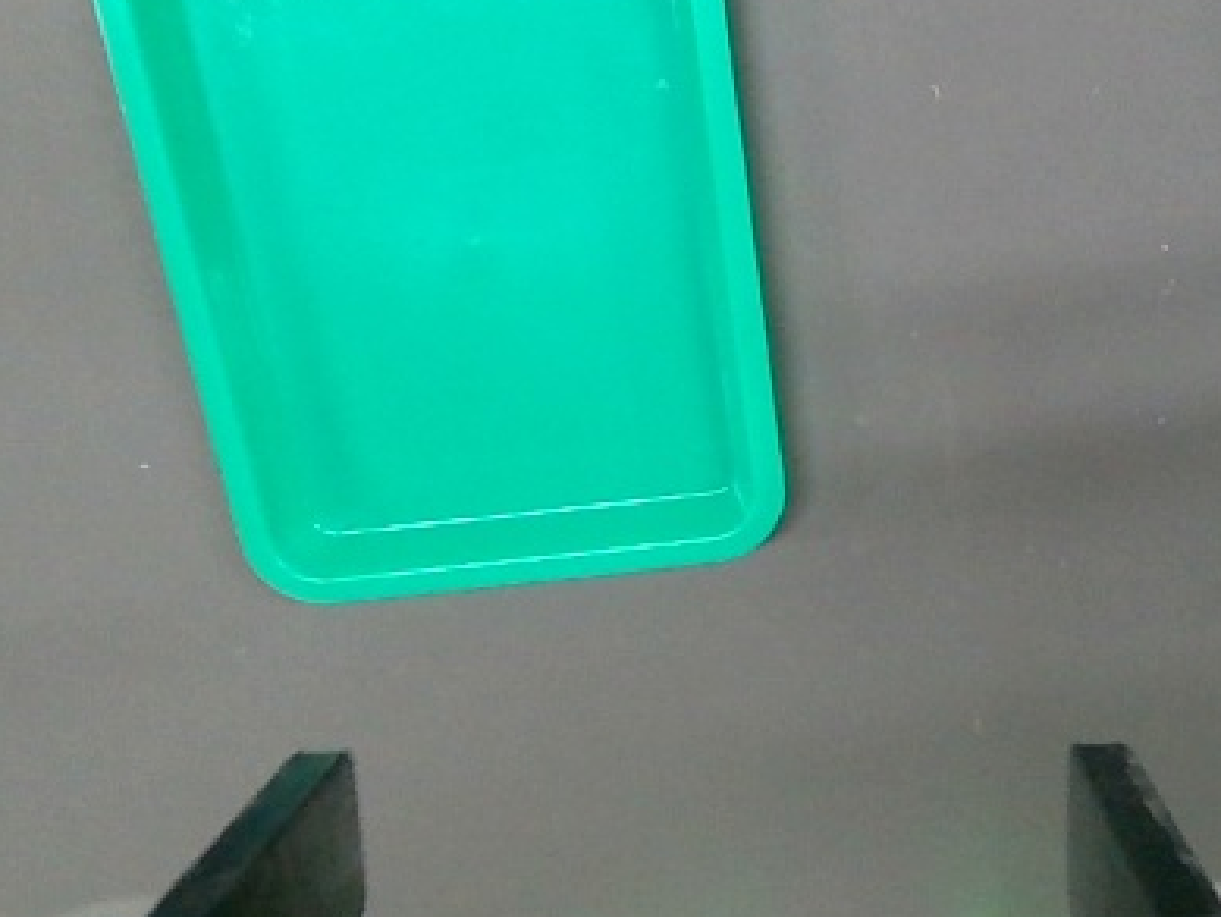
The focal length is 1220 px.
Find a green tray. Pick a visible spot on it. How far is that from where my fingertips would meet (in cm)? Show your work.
Where the fingertips would meet: at (717, 828), depth ~ 16.4 cm
Green tray: at (425, 86), depth ~ 54.9 cm
Ahead = object depth - fingertip depth = 54.9 - 16.4 = 38.5 cm
Right of the fingertips ~ -15.7 cm
Down from the fingertips ~ -19.0 cm
Distance = sqrt(ahead**2 + right**2 + down**2) = sqrt(38.5**2 + (-15.7)**2 + (-19.0)**2) = 45.7 cm
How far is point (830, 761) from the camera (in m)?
0.66
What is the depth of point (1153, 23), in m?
0.55
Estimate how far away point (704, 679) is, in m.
0.64
